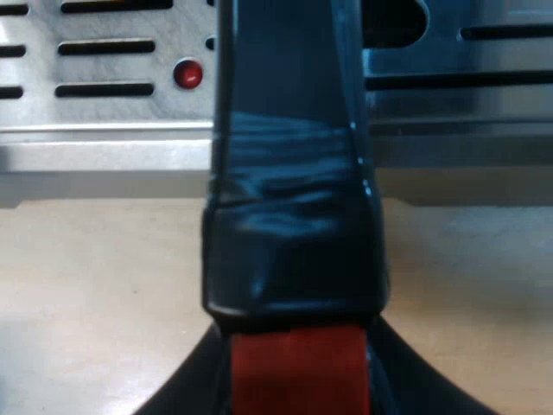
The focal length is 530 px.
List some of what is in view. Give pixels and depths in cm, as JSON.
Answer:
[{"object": "holder", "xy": [294, 130], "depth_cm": 9.0}, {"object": "handle", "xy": [294, 251], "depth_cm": 8.7}]

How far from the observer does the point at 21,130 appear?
194 millimetres

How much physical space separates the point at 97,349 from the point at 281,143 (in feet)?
0.610

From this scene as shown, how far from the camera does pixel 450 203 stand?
21.7 cm

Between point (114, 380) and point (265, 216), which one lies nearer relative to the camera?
point (265, 216)

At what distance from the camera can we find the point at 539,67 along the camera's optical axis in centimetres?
17.7

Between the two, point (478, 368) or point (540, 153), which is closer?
point (540, 153)

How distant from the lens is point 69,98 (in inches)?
7.58

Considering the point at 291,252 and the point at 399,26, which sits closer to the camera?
the point at 291,252

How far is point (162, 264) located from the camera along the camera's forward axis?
24.1 centimetres

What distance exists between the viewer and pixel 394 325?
0.229 m

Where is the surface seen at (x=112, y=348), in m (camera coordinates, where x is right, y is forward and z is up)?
(-0.077, 0.239, -0.059)

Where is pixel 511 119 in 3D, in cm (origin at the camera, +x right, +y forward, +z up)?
(7.5, 17.6, 3.2)

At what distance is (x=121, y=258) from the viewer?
24.2 cm

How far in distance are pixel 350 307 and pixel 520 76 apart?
0.426 ft

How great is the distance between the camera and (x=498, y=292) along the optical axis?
227mm

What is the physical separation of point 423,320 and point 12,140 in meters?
0.178

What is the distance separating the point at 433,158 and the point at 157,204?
12.6cm
